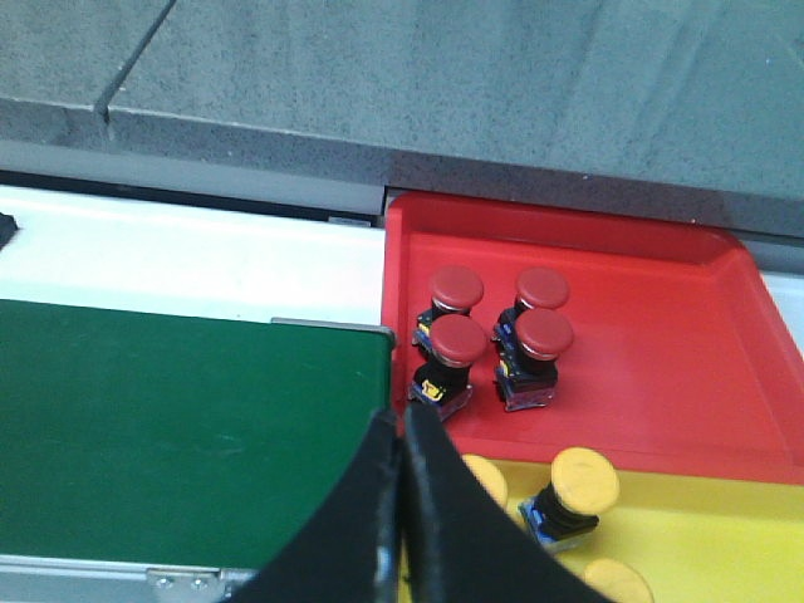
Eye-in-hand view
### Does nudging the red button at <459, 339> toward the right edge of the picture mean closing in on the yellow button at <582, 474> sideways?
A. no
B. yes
B

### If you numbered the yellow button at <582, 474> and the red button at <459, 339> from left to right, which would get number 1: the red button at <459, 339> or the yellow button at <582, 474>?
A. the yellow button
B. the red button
B

